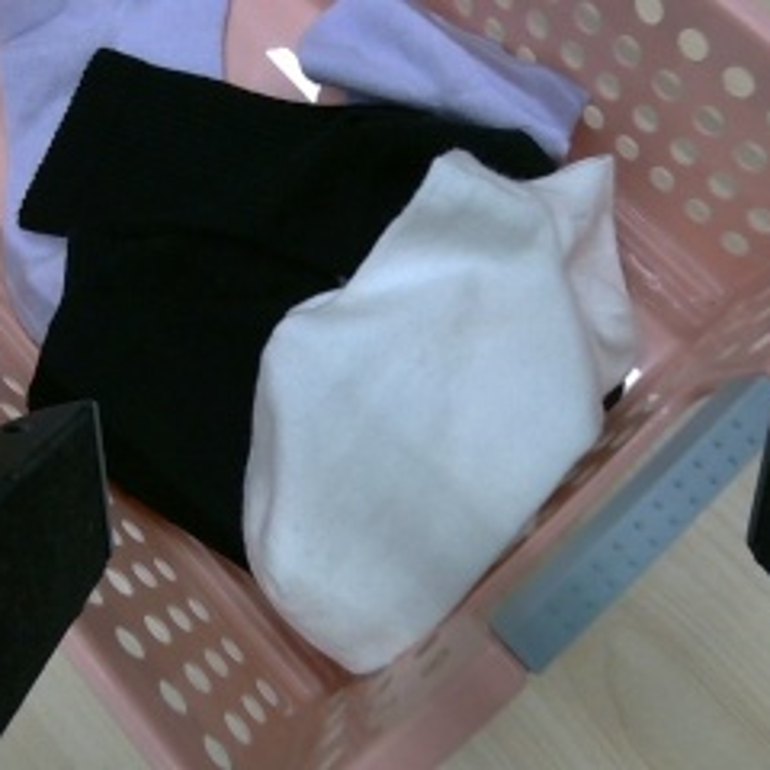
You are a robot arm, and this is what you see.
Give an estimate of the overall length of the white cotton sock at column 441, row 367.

Roughly 150 millimeters

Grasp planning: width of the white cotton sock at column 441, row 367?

Roughly 73 millimeters

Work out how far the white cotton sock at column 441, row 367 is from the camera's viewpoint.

Roughly 176 millimeters

